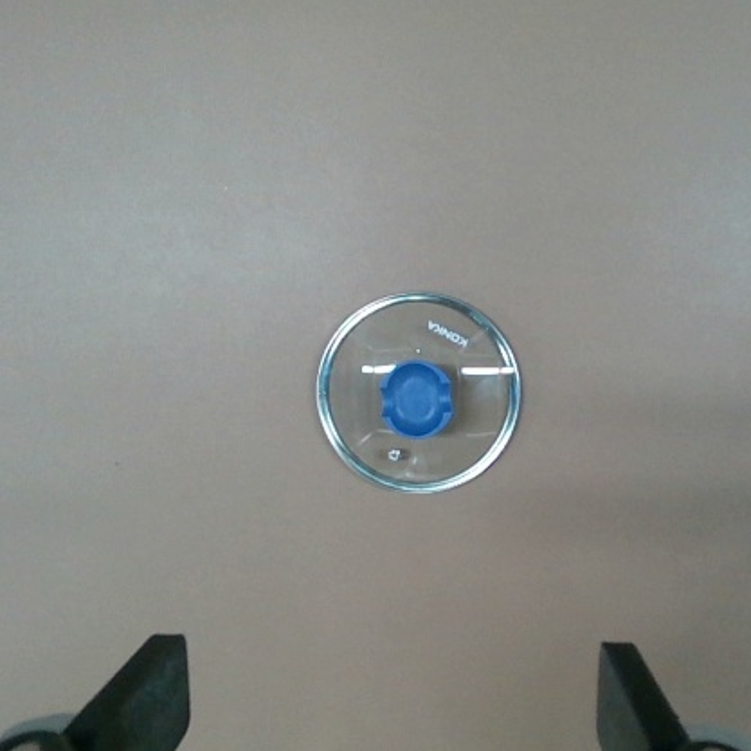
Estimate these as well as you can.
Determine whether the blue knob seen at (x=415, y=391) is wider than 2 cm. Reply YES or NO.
YES
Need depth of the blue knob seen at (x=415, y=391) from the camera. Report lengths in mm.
544 mm
